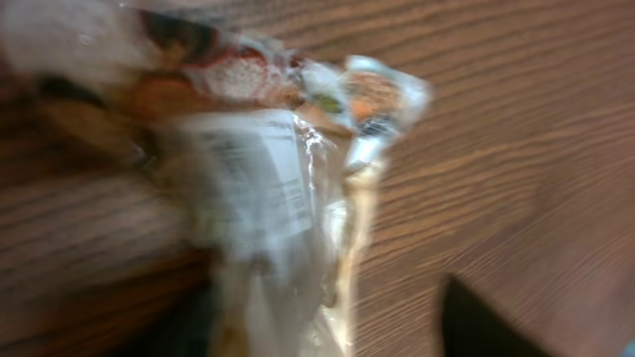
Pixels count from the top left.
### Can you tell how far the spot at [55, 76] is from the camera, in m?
It's roughly 0.103 m from the lens.

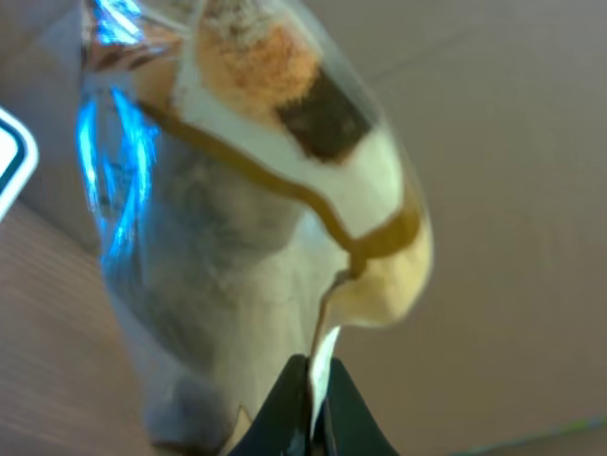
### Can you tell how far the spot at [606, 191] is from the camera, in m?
It's roughly 0.359 m from the lens.

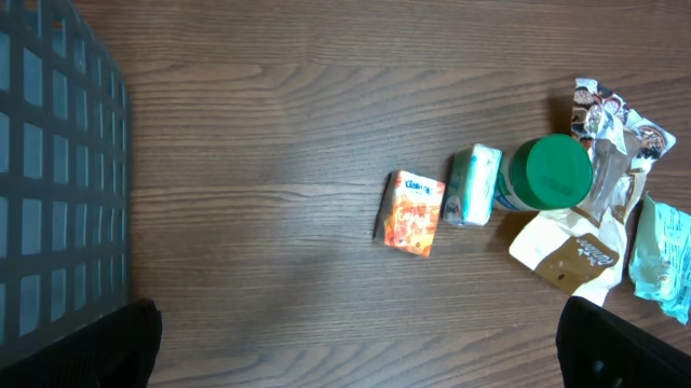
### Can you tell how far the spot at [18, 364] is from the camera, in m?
It's roughly 0.060 m from the lens.

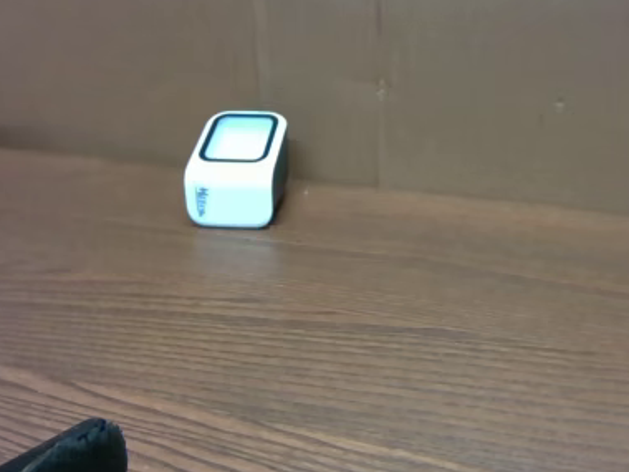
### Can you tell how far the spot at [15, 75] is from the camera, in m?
It's roughly 0.787 m from the lens.

